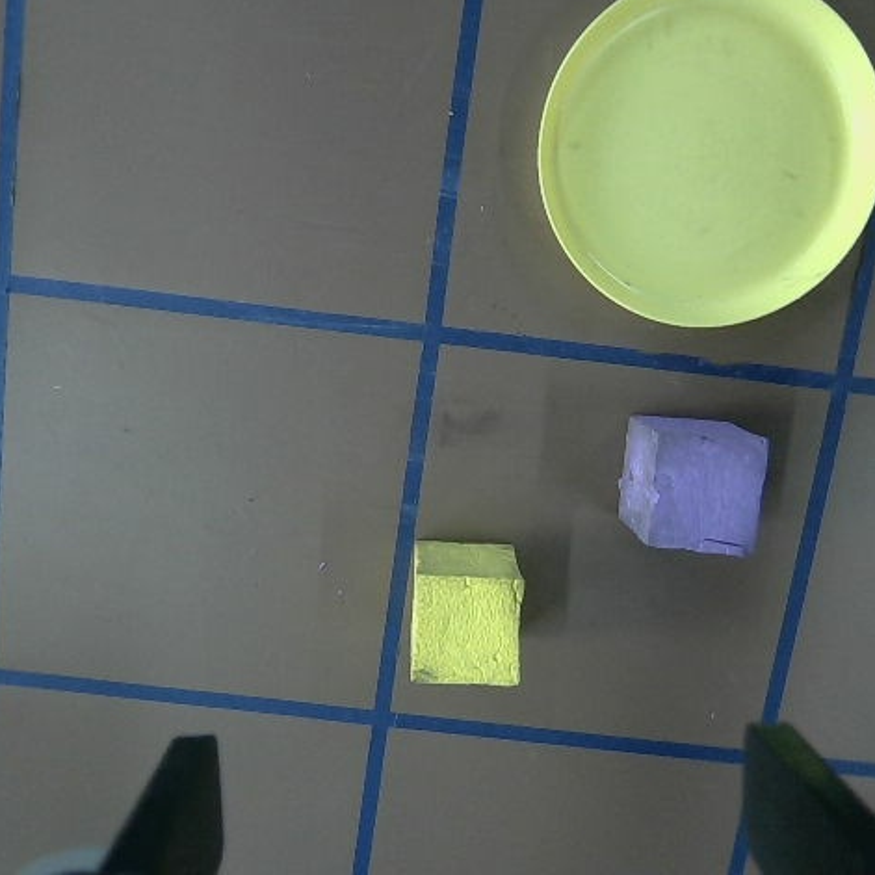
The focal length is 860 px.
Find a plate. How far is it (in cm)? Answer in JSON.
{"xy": [714, 123], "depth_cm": 46.5}
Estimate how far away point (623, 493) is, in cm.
49.9
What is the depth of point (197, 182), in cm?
47.3
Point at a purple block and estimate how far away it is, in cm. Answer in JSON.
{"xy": [693, 476], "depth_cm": 43.7}
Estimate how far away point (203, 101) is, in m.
0.47
